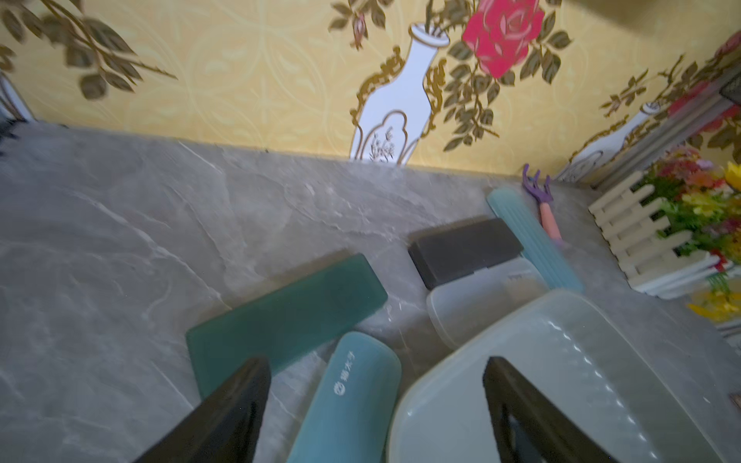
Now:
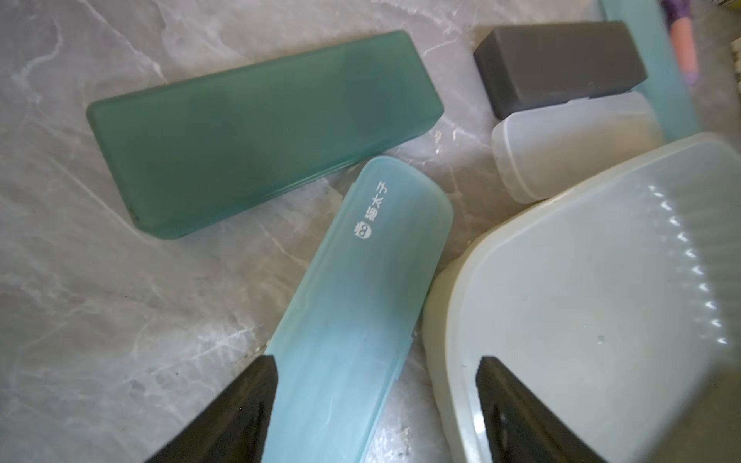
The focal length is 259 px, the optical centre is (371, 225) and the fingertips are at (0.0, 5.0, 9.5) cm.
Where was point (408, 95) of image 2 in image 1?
[365, 291]
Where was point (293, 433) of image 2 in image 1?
out of view
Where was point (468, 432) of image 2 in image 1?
out of view
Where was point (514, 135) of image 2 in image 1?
[437, 302]
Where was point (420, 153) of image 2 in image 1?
[378, 323]
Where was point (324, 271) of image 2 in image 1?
[314, 423]
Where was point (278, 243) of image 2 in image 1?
[283, 404]
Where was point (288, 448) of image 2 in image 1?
out of view
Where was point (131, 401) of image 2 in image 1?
out of view
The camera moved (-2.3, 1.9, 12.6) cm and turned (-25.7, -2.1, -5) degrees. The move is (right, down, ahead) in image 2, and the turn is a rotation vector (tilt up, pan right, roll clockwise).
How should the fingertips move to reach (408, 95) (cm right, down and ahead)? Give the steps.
In image 1: (365, 291)
Lens distortion: small, but non-square pixels can throw off triangulation
Depth ≈ 18.3 cm
Right of the camera ≈ 2.6 cm
Down from the camera ≈ -8.6 cm
Offset = (right, down, depth) - fingertips = (2.6, -8.6, 18.3) - (0.0, 5.0, 9.5) = (2.6, -13.6, 8.8) cm
Is that point where the fingertips would close? no
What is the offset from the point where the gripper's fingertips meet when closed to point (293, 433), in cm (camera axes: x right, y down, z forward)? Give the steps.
In image 1: out of view, so can't triangulate
Depth ≈ 13.1 cm
Right of the camera ≈ -4.0 cm
Down from the camera ≈ 9.9 cm
Offset = (right, down, depth) - fingertips = (-4.0, 9.9, 13.1) - (0.0, 5.0, 9.5) = (-4.0, 4.9, 3.6) cm
Is that point where the fingertips would close? no
